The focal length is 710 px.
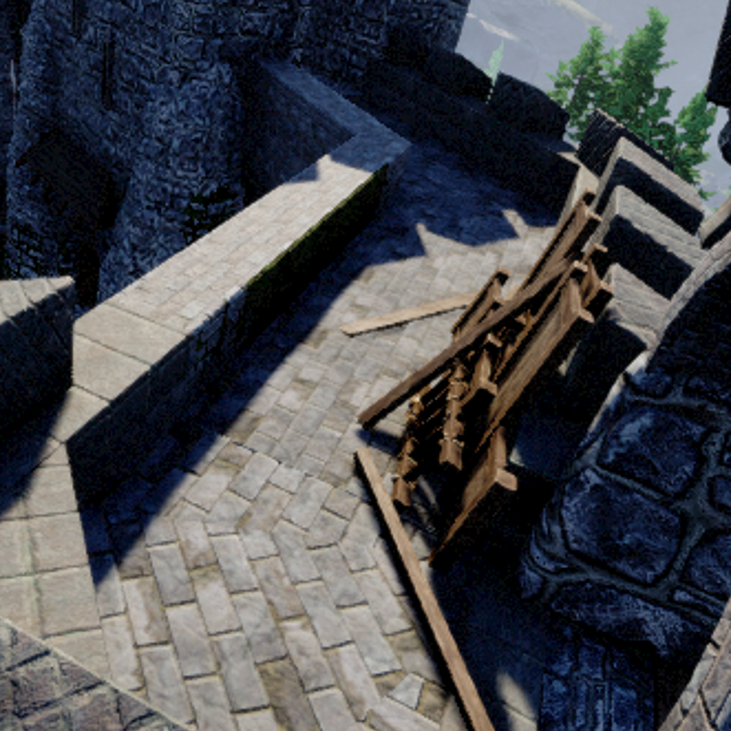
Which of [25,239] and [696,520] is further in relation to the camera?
[25,239]

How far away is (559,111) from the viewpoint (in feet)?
53.7

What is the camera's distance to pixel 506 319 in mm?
8000

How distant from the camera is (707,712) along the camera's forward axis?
7.86 ft

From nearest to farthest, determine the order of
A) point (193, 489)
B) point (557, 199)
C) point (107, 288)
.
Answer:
point (193, 489) < point (557, 199) < point (107, 288)

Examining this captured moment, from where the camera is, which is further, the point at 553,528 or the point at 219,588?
the point at 553,528

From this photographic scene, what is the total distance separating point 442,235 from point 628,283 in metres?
6.10

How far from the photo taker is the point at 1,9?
2914 cm

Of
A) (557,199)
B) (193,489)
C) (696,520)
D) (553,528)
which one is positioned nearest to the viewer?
(696,520)

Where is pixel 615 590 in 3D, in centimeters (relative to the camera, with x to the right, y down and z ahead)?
(185, 173, 595)

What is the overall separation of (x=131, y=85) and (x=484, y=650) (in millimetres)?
17184

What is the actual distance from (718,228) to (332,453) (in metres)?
3.82

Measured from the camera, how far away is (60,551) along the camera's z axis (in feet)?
13.5

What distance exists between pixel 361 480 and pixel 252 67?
14.0 meters

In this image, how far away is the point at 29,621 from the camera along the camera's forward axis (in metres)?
3.69

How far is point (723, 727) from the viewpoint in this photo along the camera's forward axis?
2.30 metres

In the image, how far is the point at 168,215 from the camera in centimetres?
1771

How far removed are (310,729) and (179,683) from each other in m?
0.93

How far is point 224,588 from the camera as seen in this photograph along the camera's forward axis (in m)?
5.51

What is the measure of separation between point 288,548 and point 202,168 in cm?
1350

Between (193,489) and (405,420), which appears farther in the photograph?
(405,420)

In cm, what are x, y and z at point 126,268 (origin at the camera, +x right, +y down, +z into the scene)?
(-660, -269, 1856)

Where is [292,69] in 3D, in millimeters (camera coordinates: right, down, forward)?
(-1868, -7271, 17176)
